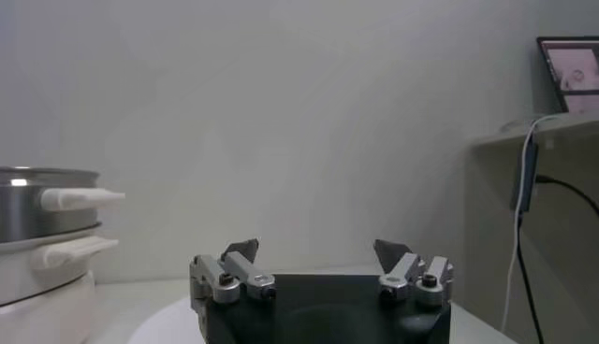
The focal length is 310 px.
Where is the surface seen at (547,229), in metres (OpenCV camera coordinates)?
(0.700, 0.161, 0.868)

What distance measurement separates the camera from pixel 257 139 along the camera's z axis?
0.717 meters

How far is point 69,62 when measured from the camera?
0.659 meters

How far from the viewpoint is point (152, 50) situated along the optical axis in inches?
26.86

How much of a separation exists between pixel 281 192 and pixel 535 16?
890 mm

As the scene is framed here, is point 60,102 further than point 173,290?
Yes

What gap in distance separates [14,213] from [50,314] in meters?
0.117

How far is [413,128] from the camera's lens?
31.46 inches

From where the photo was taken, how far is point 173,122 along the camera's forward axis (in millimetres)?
681

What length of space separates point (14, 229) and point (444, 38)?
94.2 cm

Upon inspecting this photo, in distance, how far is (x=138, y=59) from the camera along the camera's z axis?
2.221 feet

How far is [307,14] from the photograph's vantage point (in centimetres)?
74.9

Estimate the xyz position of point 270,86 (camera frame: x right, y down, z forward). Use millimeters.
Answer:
(-78, -206, 726)

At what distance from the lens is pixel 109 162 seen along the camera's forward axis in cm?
66.2

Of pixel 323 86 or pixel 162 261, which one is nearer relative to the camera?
pixel 162 261

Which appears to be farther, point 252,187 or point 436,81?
point 436,81

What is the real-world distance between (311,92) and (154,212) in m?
0.454

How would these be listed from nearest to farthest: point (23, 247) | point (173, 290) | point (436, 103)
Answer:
point (23, 247), point (173, 290), point (436, 103)

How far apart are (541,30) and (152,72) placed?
1.063m

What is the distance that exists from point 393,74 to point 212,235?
1.965 ft

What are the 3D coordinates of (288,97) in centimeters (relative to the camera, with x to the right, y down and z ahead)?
(-3.4, -18.1, 73.4)

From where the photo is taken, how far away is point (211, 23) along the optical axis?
2.316 feet

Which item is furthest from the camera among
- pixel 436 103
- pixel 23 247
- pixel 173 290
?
pixel 436 103
